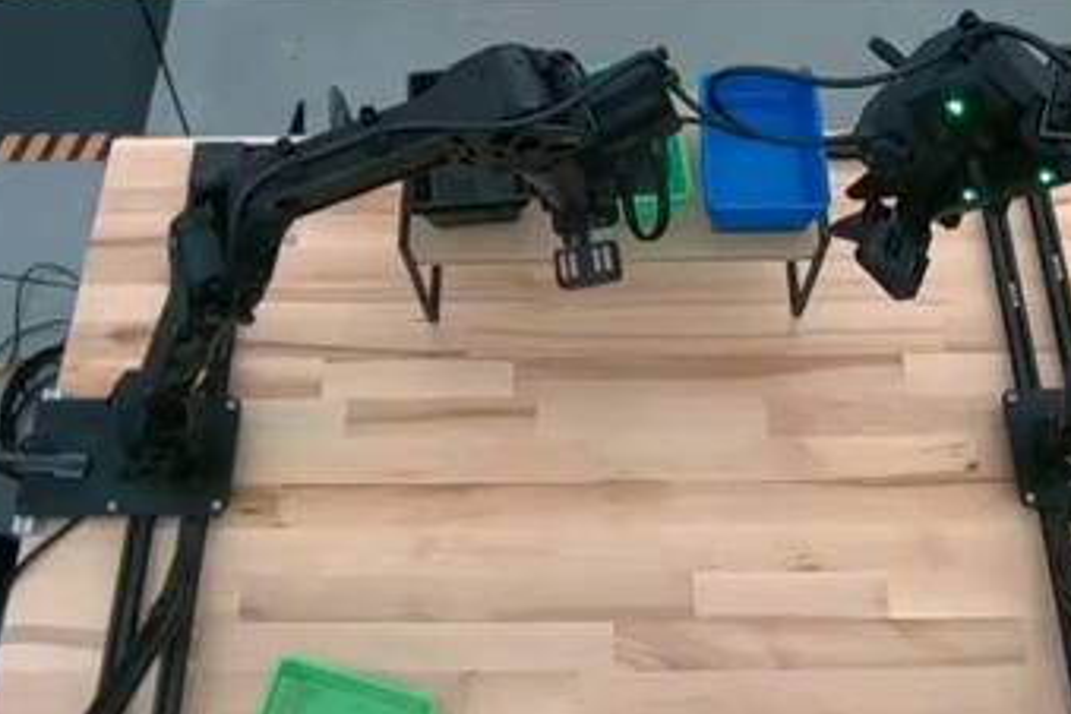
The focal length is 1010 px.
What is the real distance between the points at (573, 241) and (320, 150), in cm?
23.4
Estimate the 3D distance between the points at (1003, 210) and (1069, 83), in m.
0.11
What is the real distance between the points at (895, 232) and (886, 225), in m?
0.008
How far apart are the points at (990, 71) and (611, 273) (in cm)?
34.2
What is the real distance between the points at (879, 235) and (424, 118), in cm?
32.7
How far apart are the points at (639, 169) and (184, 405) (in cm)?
45.8
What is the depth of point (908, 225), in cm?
71.3
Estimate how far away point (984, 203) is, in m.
0.70
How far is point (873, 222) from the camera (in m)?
0.71
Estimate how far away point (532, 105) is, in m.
0.69
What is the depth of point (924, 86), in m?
0.63
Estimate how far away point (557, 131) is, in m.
0.70
